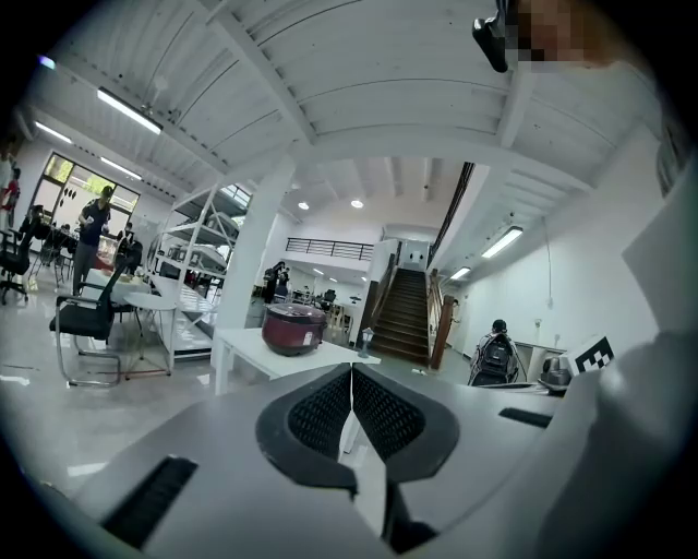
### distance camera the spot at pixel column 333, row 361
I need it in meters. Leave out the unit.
0.822

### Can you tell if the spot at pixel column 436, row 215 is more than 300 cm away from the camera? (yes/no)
yes

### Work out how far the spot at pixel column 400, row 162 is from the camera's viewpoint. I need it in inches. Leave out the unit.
210.9

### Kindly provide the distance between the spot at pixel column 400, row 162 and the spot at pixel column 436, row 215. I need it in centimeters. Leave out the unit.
289.3

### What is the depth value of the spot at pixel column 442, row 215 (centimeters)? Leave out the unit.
661.3

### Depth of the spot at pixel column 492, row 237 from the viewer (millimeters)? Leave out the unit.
2554

